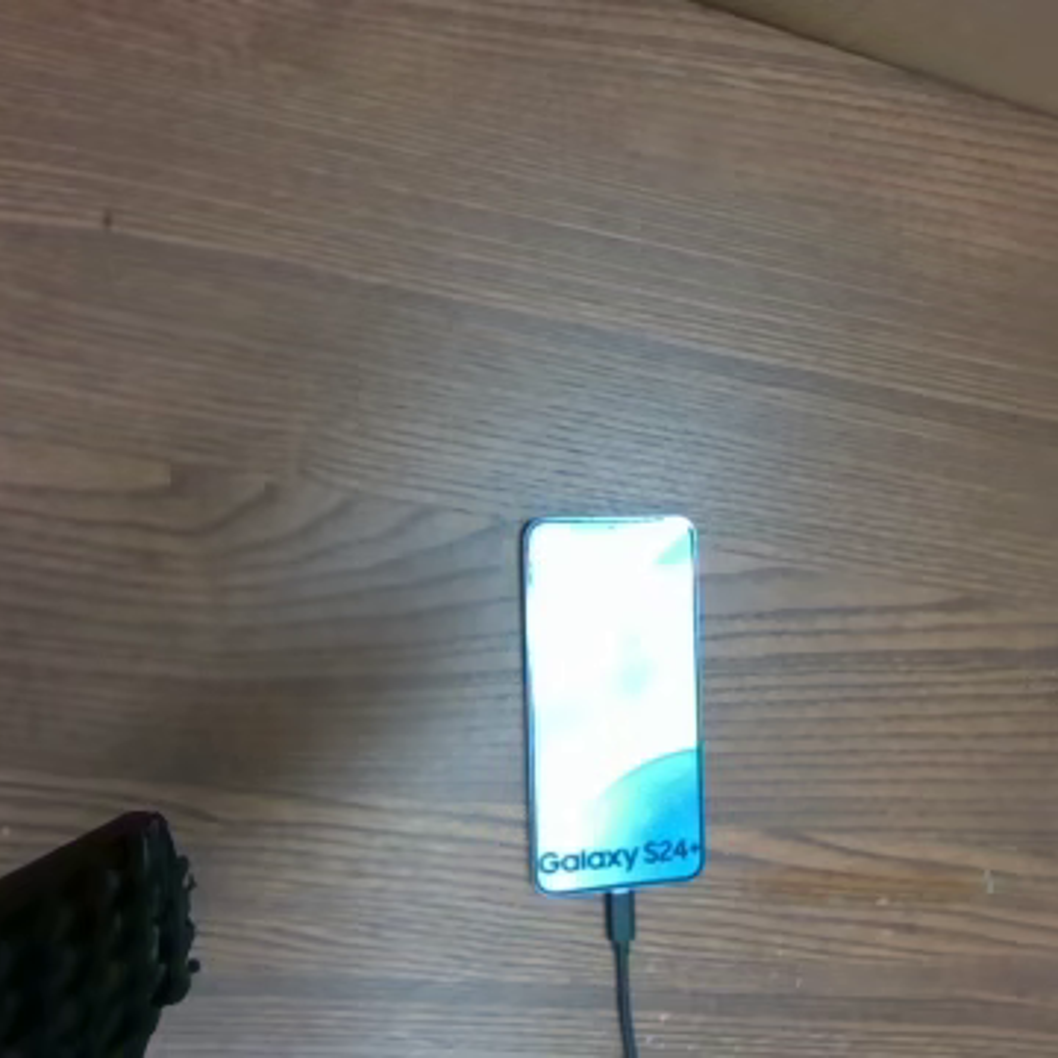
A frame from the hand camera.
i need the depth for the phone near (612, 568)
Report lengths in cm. Approx. 41.1 cm
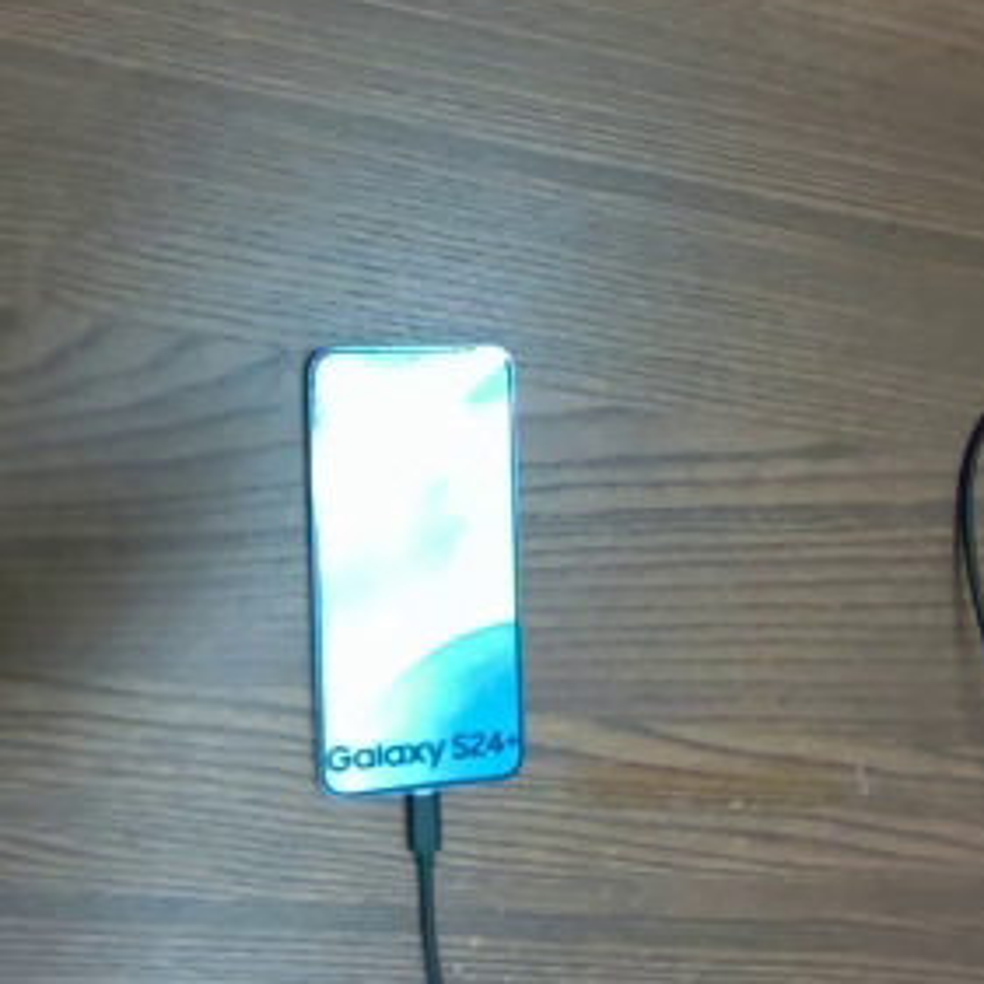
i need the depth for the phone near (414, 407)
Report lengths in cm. Approx. 41.1 cm
